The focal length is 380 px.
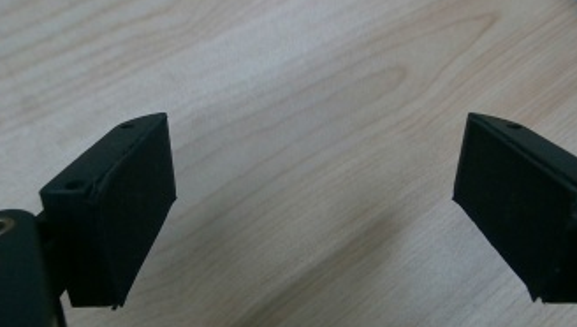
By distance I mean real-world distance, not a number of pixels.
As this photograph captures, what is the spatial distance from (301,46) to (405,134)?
0.050 m

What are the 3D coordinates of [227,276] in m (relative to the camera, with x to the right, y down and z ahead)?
(-0.018, 0.034, 0.116)

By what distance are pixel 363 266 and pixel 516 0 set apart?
0.421 feet

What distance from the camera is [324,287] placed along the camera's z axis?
0.384 feet

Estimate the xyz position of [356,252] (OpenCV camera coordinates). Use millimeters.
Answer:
(21, 28, 121)

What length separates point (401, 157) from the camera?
0.430 ft

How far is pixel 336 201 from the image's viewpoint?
0.410 ft

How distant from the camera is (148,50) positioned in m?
0.135

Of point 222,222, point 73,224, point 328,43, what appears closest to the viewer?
point 73,224

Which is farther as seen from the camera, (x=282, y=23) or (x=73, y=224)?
(x=282, y=23)

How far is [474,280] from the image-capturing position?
0.121 m

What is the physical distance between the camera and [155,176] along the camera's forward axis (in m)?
0.092

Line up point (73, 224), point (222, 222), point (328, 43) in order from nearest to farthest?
point (73, 224), point (222, 222), point (328, 43)

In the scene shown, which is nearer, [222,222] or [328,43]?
[222,222]

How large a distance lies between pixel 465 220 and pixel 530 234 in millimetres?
49

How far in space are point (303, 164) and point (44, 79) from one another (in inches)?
3.63

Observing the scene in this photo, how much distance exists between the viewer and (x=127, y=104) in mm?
129

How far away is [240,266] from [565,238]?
0.083 meters

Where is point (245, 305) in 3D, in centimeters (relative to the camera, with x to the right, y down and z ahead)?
(-1.3, 4.2, 11.4)

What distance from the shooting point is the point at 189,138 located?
12.7cm

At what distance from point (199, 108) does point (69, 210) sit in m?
0.068

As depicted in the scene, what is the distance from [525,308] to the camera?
0.394ft

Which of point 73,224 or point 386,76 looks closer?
point 73,224
